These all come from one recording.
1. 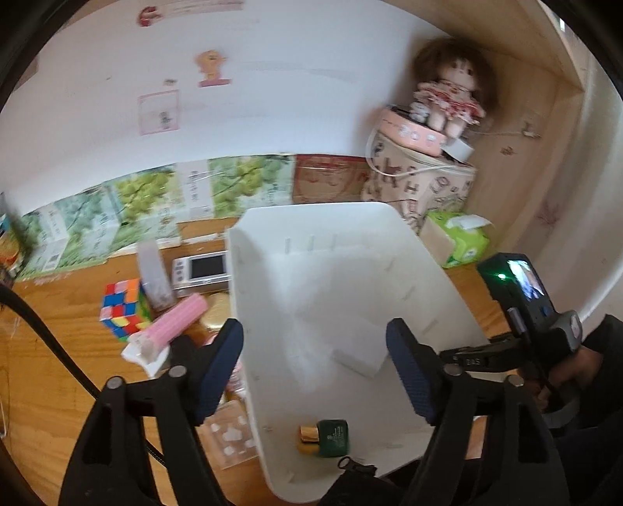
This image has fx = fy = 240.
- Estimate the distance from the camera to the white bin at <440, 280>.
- Around 27.7 centimeters.
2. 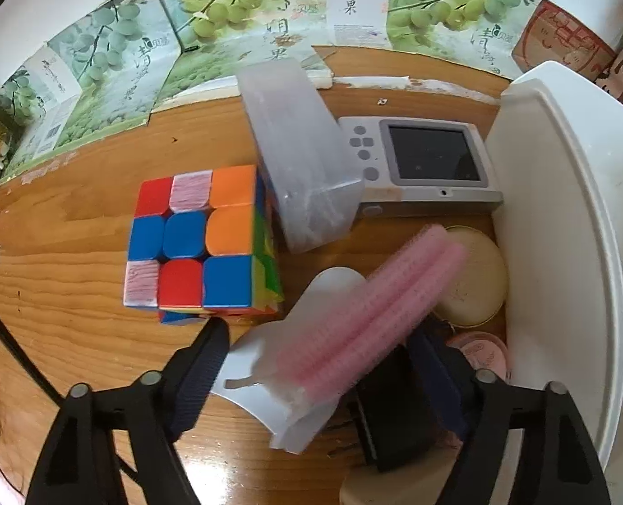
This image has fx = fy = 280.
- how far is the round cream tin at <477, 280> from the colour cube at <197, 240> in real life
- Around 13.5 centimeters.
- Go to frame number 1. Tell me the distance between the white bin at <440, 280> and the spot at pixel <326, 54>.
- Around 40.3 centimeters.
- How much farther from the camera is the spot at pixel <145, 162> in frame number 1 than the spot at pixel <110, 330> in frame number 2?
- 18.6 centimeters.
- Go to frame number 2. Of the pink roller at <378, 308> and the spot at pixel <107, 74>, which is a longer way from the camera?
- The spot at pixel <107, 74>.
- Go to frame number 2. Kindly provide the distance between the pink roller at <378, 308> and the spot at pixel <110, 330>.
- Around 16.6 centimeters.
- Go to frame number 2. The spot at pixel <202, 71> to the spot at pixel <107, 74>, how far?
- Around 15.8 centimeters.
